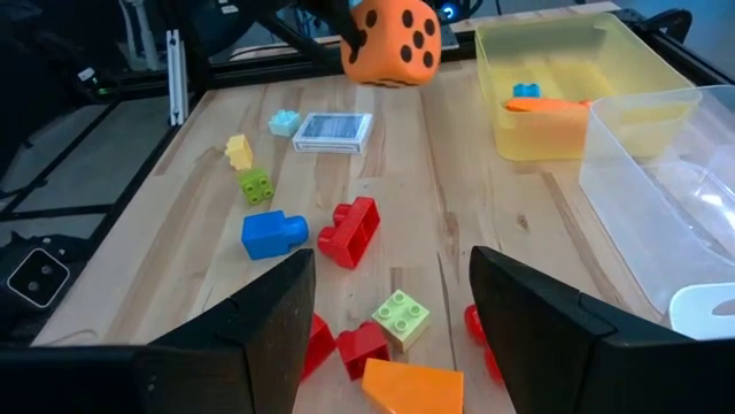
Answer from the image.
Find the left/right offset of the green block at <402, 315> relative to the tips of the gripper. 17 millimeters to the right, roughly.
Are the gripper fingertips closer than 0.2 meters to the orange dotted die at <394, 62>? nope
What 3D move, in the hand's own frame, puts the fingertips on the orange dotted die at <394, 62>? Move 18 millimeters to the right, 59 millimeters up and 296 millimeters forward.
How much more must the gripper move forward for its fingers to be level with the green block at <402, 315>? Close to 137 millimeters.
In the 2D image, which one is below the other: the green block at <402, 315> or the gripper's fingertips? The green block at <402, 315> appears below the gripper's fingertips in the 2D image.
